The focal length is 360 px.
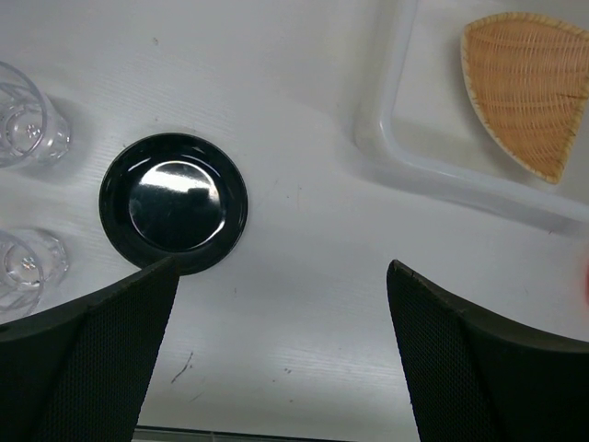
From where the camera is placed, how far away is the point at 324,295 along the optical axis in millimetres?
448

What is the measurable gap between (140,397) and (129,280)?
38mm

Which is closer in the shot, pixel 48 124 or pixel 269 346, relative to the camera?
pixel 48 124

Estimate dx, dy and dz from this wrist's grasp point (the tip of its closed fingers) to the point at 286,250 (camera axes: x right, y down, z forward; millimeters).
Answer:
(-3, 14, 281)

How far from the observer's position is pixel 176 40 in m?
0.381

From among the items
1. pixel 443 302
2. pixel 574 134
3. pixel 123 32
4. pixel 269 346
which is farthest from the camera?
pixel 574 134

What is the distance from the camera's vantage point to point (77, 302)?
93 mm

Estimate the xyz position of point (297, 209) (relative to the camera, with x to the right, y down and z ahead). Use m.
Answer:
(0.004, -0.018, 0.430)

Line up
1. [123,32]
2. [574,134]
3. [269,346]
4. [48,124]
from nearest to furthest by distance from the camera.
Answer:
[48,124]
[123,32]
[269,346]
[574,134]

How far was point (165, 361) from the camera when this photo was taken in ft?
1.321

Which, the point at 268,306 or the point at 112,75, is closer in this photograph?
the point at 112,75

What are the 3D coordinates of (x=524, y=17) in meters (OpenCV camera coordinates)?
(0.297, -0.268, 0.462)

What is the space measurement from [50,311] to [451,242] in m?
0.489

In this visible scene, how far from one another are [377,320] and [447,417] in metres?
0.395

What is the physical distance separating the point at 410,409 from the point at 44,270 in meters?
0.481

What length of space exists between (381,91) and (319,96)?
122mm

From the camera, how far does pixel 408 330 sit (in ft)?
0.389

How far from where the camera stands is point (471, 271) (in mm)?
504

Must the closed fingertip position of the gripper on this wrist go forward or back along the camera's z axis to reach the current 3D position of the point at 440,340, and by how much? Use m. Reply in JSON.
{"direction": "back", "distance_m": 0.057}

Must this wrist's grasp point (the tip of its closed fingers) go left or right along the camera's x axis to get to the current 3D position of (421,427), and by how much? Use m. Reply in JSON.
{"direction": "right", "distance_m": 0.044}

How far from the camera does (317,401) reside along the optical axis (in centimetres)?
45.6

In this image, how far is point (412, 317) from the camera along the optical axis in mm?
114

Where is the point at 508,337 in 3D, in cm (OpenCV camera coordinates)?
(4.3, 2.3, 7.2)

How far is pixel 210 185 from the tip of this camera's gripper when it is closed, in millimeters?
263

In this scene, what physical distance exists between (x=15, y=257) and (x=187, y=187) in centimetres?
18.2

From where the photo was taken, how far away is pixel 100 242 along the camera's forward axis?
377 mm
